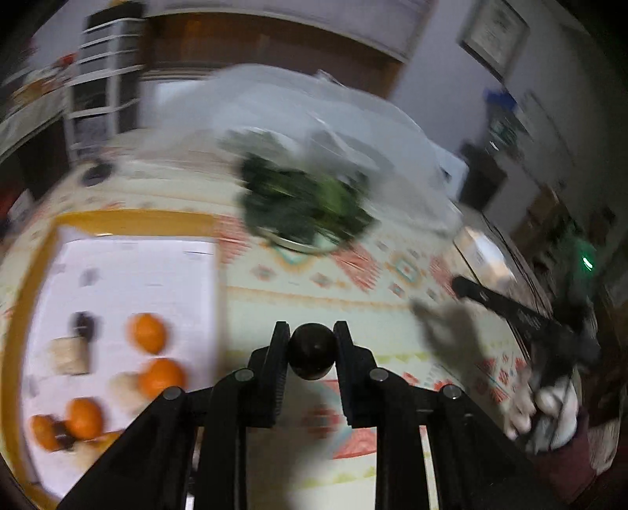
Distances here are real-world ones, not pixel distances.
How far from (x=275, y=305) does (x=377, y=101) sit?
0.460 m

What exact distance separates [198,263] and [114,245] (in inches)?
4.60

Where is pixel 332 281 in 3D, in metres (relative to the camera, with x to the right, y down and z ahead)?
(0.026, 0.019, 0.297)

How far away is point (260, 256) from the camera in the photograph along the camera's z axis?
28.7 cm

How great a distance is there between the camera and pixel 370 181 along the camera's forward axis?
404mm

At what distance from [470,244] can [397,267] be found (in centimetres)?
22.1

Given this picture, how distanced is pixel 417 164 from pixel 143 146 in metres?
0.529

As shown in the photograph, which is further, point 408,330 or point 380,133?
point 380,133

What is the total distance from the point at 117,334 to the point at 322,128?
1.686 feet

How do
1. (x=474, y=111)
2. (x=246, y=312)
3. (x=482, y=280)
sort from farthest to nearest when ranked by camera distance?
(x=474, y=111) > (x=482, y=280) > (x=246, y=312)

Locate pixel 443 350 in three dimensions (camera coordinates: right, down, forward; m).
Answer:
(0.177, 0.113, 0.276)

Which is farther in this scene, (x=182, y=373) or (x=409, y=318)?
(x=409, y=318)

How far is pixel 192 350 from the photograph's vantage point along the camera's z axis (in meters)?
0.184

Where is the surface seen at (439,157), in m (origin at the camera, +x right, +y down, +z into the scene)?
(0.561, -0.475, 0.876)

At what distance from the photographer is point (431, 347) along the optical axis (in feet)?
0.895

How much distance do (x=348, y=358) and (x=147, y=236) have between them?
26.5 cm

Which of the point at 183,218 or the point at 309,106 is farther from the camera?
the point at 309,106

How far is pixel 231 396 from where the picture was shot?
6.4cm

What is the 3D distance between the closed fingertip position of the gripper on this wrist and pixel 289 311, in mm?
121

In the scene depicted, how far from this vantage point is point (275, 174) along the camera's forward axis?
0.295 m

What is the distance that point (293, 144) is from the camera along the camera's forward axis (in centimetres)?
47.2

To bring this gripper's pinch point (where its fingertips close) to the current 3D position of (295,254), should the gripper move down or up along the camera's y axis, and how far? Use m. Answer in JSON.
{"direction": "up", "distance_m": 0.050}

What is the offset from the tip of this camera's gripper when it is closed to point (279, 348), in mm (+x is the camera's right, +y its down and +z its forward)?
(-13, -2, -38)

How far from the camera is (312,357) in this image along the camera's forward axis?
10.3 cm

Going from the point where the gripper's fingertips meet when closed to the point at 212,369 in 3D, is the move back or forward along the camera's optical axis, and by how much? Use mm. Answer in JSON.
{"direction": "forward", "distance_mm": 49}

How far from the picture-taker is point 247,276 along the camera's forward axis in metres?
0.261

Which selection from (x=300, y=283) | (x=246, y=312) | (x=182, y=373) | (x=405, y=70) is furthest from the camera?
(x=405, y=70)
